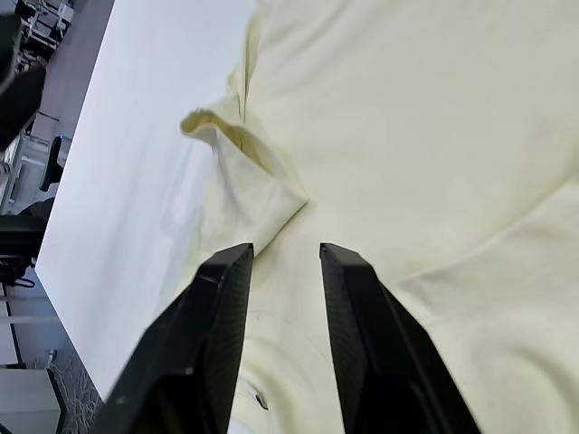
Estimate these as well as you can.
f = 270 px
**Question:** Estimate how far the point at 555,277 lies from the point at 131,296 in the physical scene. Report lengths in cm.
**Answer:** 38.2 cm

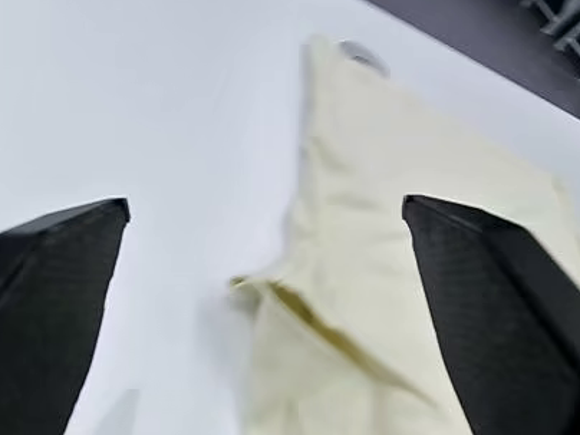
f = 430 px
**Question:** Estimate how far the point at 216,389 lies from the point at 52,342 in the physical scene. Report lengths in cm.
**Answer:** 14.2 cm

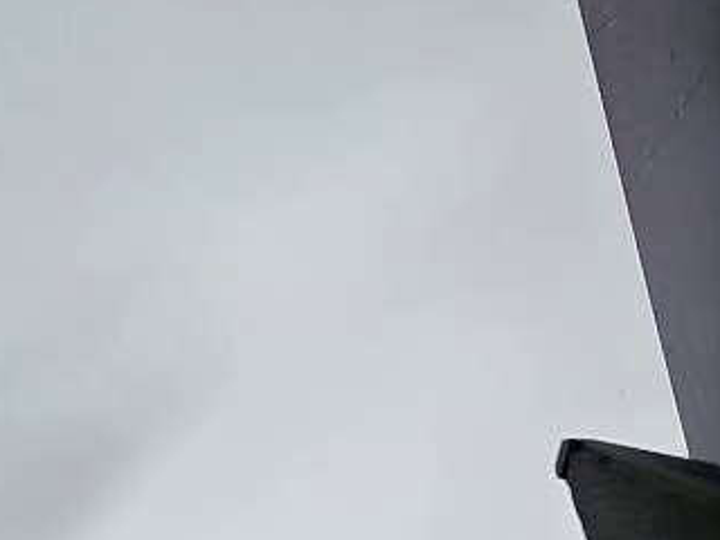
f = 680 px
**Question:** Estimate how far the point at 637,487 lies from the point at 448,77 in the physical scene. Report lengths in cm.
**Answer:** 14.3 cm

